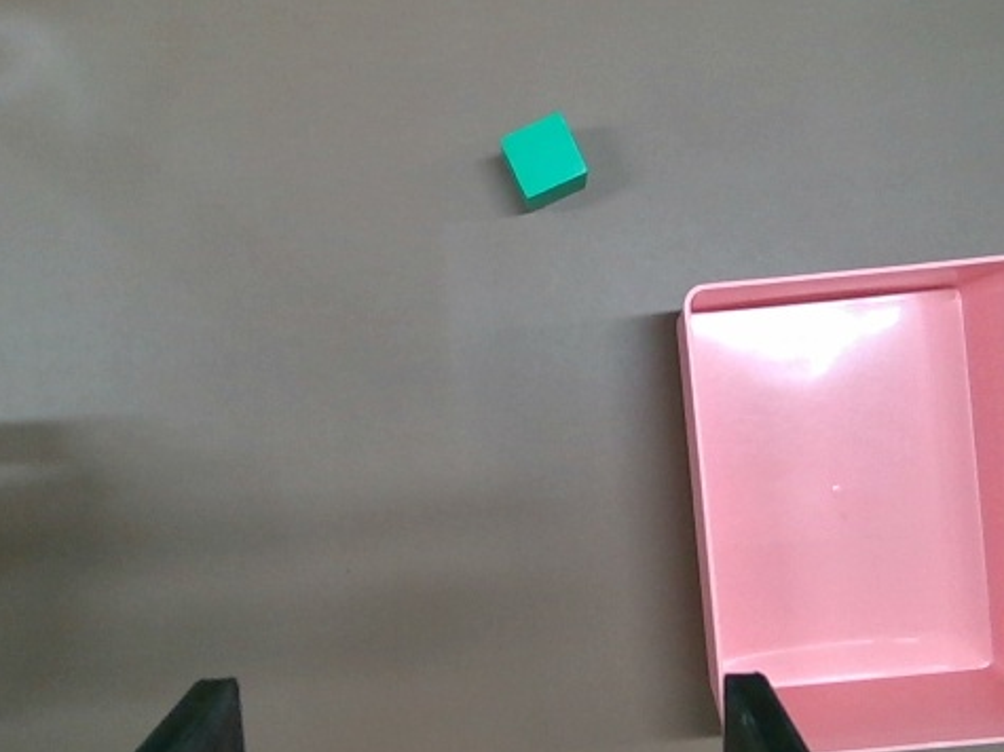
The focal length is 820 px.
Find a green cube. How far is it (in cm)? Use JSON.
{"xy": [544, 155], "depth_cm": 59.5}
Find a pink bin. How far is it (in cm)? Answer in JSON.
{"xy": [878, 408], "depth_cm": 63.6}
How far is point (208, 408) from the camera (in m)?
0.650
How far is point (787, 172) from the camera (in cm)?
63.4
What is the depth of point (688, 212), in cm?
63.7
